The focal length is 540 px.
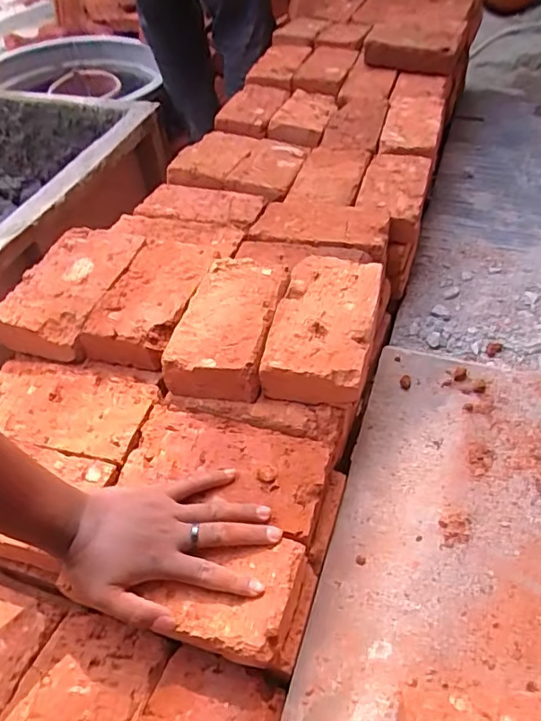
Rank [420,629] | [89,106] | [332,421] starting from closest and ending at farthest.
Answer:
1. [420,629]
2. [332,421]
3. [89,106]

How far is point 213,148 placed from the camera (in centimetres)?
91.5

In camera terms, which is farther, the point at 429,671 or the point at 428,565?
the point at 428,565

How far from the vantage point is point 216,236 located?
785 mm

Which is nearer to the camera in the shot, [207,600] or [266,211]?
[207,600]

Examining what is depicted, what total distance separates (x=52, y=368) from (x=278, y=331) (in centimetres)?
26.4

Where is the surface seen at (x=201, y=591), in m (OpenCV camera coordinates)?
(-0.058, 0.195, 0.449)

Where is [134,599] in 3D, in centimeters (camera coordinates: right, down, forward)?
(-11.0, 19.4, 43.3)

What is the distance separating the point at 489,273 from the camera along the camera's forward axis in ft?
3.078

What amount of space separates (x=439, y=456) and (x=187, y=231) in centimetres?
46.6

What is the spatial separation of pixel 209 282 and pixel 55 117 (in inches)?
36.40

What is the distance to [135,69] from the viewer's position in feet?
5.538

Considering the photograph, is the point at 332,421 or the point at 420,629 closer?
the point at 420,629

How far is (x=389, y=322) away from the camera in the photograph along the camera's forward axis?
2.980 feet

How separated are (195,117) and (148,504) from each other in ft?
4.576

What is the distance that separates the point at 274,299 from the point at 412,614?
35.8cm

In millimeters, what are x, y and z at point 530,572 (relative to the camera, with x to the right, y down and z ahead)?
(256, 209, 509)

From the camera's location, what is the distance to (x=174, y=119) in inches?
65.65

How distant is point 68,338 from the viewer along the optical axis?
611 millimetres

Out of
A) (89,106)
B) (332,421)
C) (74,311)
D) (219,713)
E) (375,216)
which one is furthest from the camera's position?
(89,106)

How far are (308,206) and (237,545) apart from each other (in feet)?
1.785

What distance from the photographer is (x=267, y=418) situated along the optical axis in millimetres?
567

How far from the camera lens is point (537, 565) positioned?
513mm
